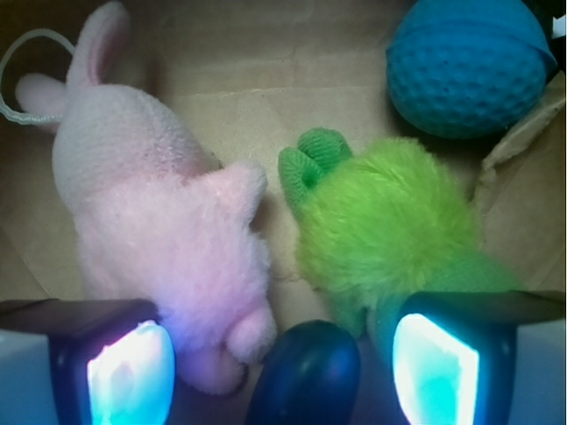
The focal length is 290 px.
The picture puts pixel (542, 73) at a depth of 65 mm.
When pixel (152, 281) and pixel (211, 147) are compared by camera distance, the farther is pixel (211, 147).
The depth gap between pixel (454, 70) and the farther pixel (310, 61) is 31 mm.
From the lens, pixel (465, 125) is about 74 mm away.
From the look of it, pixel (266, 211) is 89 mm from the camera.
